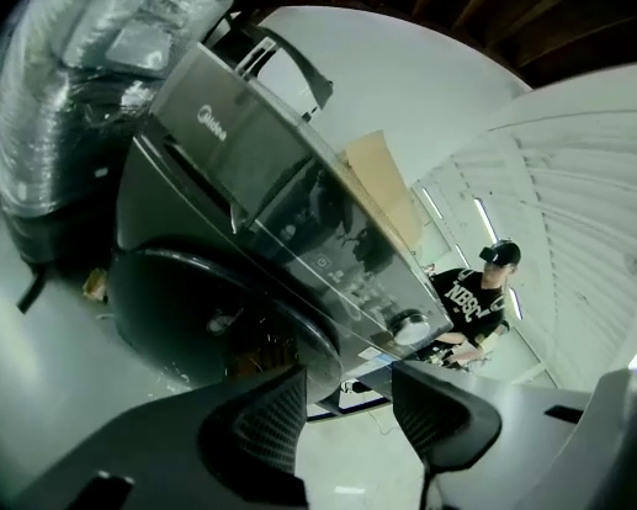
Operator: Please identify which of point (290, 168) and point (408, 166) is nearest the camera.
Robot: I'd say point (290, 168).
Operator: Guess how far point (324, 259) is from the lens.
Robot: I'd say 0.7 feet.
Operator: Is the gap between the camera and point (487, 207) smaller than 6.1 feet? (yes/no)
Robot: no
